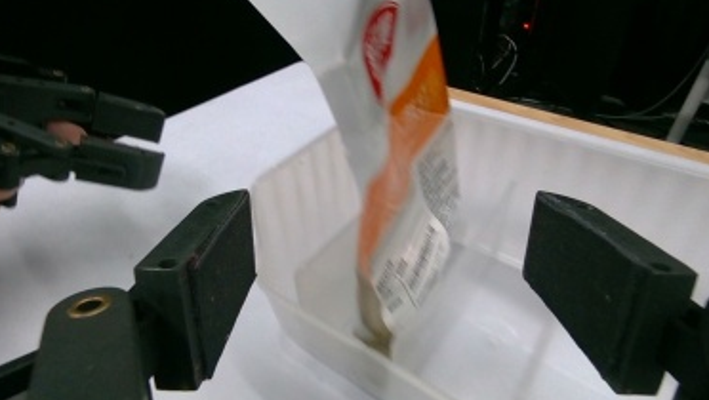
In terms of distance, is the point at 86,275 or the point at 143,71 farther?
the point at 143,71

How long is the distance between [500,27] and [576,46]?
1.069ft

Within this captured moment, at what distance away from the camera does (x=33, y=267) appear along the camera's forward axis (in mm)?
286

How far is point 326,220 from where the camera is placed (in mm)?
244

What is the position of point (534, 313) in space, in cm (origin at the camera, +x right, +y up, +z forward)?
(10.3, -6.5, 23.7)

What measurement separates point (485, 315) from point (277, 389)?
0.122 m

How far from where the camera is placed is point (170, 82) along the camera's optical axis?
3.600 ft

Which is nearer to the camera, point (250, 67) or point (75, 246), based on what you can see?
point (75, 246)

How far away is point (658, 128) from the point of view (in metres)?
1.631

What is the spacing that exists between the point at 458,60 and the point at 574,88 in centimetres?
46.2

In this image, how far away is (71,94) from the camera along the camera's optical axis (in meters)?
0.243

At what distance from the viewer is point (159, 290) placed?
6.5 centimetres

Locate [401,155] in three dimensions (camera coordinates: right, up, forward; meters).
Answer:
(0.019, 0.018, 0.167)

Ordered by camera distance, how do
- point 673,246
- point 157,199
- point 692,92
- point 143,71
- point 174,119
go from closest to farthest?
1. point 673,246
2. point 157,199
3. point 174,119
4. point 143,71
5. point 692,92

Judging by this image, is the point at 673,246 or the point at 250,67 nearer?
the point at 673,246

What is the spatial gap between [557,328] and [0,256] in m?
0.375

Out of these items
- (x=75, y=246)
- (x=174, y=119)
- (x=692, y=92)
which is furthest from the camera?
(x=692, y=92)

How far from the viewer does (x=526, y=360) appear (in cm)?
21.5

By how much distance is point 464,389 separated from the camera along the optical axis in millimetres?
205

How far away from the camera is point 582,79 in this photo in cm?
150.8

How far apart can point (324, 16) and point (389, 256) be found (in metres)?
0.097

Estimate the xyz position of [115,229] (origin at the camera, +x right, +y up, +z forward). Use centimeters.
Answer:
(-18.3, -2.3, 31.5)

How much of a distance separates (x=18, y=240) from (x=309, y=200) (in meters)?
0.244
